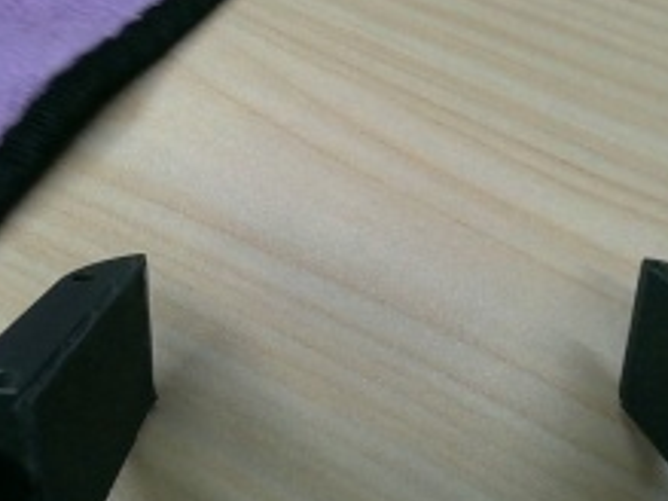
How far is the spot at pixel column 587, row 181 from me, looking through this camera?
about 12.5 cm
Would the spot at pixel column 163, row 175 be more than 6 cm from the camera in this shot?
yes
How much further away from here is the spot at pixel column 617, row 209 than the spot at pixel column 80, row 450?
about 5.5 cm
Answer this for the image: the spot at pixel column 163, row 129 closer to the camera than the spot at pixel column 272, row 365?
no
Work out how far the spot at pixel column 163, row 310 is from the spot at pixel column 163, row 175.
about 2.8 cm
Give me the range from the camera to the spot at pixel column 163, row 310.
about 11.2 cm
